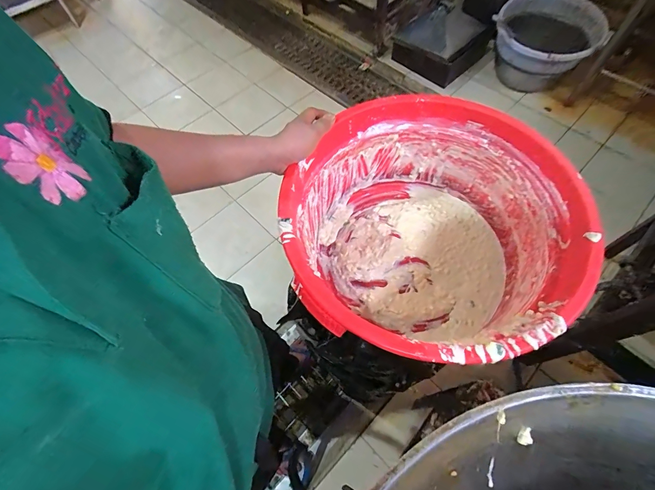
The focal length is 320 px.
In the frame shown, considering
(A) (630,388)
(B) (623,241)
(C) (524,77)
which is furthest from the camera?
(C) (524,77)

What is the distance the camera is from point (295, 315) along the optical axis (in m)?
0.809

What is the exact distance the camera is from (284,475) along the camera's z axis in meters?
1.054

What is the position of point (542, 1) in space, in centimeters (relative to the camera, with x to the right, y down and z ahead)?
(89.0, -100.6, 133.0)

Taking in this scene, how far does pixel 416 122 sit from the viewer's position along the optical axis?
1.941 ft

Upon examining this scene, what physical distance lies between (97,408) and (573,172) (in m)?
0.594

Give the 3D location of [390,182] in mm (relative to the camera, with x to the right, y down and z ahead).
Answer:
(139, -138, 711)

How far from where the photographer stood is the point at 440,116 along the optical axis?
0.579 m

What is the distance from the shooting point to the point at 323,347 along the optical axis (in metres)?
0.778

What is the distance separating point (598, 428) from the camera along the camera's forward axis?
0.413m

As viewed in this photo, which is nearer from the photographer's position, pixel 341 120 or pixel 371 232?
pixel 341 120

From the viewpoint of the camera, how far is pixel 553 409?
1.313 ft

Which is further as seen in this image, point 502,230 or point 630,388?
point 502,230

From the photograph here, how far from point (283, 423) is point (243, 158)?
103.2cm

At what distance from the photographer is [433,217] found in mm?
665

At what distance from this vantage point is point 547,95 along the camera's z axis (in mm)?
1848

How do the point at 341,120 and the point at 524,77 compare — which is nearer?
the point at 341,120

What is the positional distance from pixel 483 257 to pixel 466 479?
359 mm

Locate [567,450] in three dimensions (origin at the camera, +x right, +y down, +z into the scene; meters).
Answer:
(0.322, 0.277, 0.432)

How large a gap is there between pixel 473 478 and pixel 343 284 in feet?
1.134

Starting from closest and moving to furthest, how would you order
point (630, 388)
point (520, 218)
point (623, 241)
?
point (630, 388)
point (520, 218)
point (623, 241)

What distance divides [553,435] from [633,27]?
1778 millimetres
